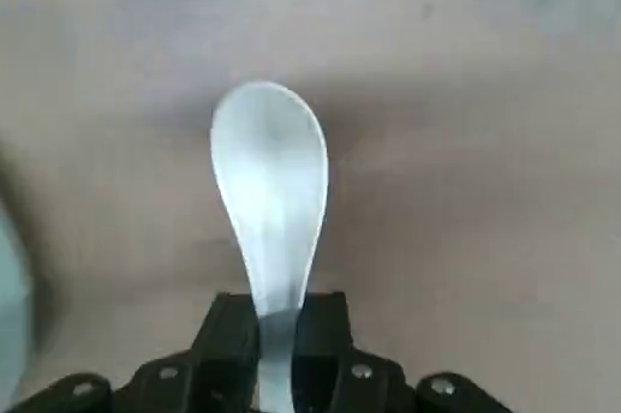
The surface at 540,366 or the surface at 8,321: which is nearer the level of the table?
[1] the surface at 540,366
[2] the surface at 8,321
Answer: [1] the surface at 540,366
